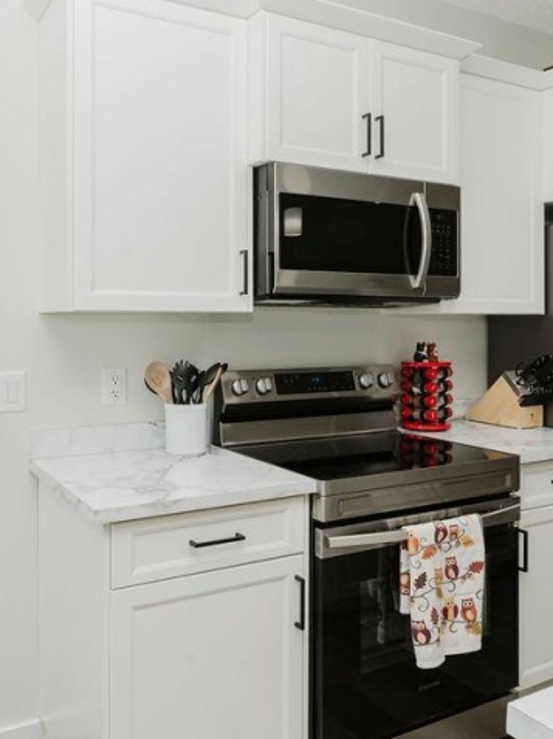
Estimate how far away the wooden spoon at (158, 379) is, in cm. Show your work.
Edges: (161, 361), (164, 402)
Real span across the view ≈ 13.3 cm
Span in pixels = sqrt((164 - 161)^2 + (402 - 361)^2) = 41 px
Focal length ≈ 730 px
Distance from the camera = focal length * real span / span in pixels = 730 * 13.3 / 41 = 236.8 cm
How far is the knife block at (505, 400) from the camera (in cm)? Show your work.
Edges: (467, 412), (544, 412)
Real span across the view ≈ 30.3 cm
Span in pixels = 544 - 467 = 77 px
Distance from the camera = focal length * real span / span in pixels = 730 * 30.3 / 77 = 287.3 cm
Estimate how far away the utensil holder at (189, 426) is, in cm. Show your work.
Edges: (186, 404), (186, 456)
Real span across the view ≈ 16.2 cm
Span in pixels = 456 - 404 = 52 px
Distance from the camera = focal length * real span / span in pixels = 730 * 16.2 / 52 = 227.4 cm
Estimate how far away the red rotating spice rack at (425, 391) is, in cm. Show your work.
Edges: (426, 360), (426, 432)
Real span across the view ≈ 27.5 cm
Span in pixels = 432 - 360 = 72 px
Distance from the camera = focal length * real span / span in pixels = 730 * 27.5 / 72 = 278.8 cm
